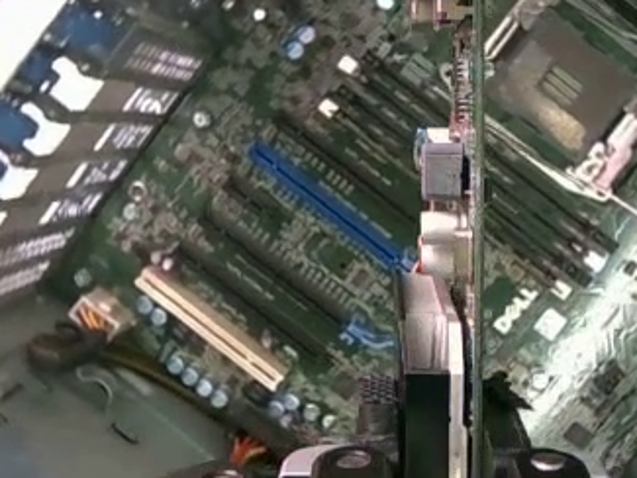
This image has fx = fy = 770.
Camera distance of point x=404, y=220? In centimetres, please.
37.4 cm
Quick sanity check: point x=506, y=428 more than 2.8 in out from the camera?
yep
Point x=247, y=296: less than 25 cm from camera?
nope
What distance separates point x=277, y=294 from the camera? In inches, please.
15.4 in
